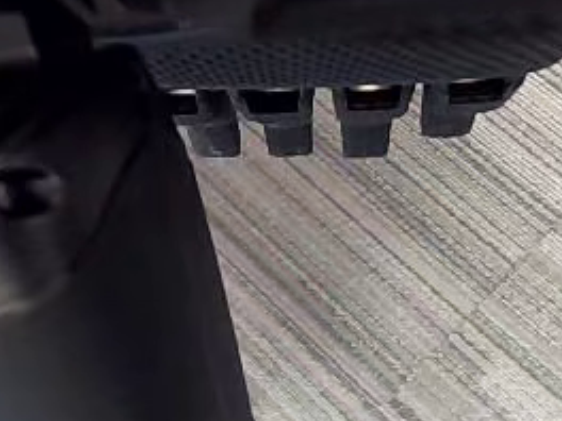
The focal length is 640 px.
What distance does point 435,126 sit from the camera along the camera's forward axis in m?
0.117

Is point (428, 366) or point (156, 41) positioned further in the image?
point (428, 366)

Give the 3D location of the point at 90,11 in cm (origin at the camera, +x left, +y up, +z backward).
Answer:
(1.6, 1.7, -5.6)

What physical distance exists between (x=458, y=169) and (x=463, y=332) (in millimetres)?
153

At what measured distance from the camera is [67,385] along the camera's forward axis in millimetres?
51

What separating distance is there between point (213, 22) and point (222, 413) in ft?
0.128

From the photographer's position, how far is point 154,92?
0.210 ft

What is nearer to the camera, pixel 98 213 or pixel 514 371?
pixel 98 213

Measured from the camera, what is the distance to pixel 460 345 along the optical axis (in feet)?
1.927

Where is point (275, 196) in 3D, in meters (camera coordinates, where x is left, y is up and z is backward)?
(0.005, 0.014, -0.663)

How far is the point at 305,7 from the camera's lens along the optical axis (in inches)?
2.21

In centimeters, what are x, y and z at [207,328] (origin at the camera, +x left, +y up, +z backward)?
(0.7, -1.2, -6.5)

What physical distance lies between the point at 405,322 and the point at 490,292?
8.4 centimetres

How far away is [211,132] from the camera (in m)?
0.107

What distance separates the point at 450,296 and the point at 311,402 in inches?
6.91

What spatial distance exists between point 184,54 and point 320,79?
17mm

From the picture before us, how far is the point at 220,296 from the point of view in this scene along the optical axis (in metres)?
0.072

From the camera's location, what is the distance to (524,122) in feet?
1.917

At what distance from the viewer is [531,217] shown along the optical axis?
575 mm
